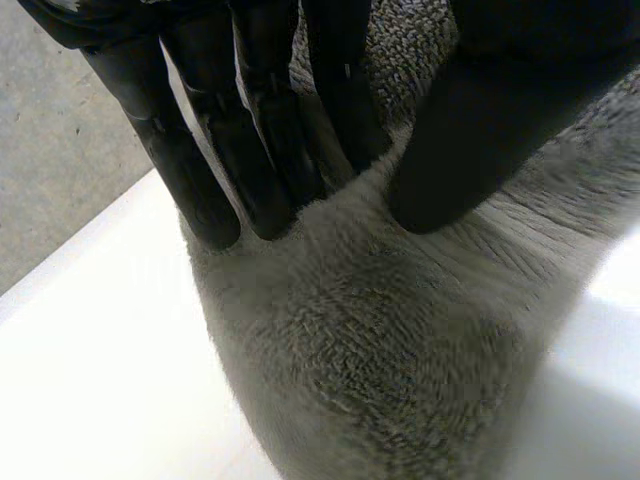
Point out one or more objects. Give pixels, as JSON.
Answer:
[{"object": "towel", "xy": [380, 341]}]

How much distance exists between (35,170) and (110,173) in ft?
0.292

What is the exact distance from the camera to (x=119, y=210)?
0.508 m

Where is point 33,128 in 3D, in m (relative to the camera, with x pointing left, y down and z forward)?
(0.375, -0.150, 0.507)

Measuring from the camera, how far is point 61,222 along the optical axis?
547mm

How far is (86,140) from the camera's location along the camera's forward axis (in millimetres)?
542

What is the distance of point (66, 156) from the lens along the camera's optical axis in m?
0.533

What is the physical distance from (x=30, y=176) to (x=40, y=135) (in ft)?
0.184

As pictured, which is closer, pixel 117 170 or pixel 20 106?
pixel 20 106

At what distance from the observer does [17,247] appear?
1.727 ft

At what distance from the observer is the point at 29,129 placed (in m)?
0.505

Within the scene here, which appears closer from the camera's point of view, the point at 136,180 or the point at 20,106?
the point at 20,106

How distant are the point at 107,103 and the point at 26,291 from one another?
271 mm

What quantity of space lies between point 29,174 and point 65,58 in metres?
0.160

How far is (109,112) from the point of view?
0.548 metres

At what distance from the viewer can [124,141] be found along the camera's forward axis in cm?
56.7

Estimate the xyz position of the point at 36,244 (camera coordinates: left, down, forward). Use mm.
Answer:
(393, 2, 537)
